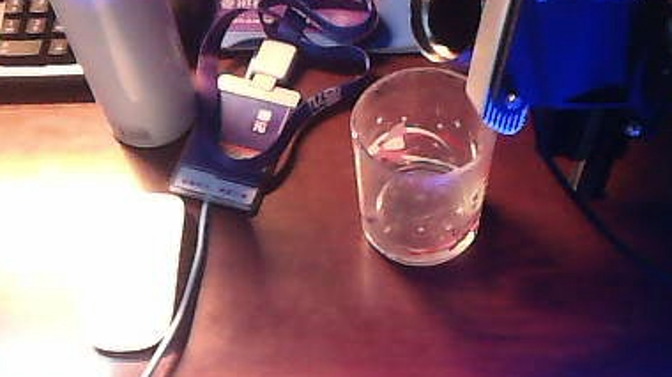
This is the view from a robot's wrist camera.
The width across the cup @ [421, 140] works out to 7.5 cm.
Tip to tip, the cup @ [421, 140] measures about 11.5 cm.
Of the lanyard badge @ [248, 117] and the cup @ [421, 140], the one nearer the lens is the cup.
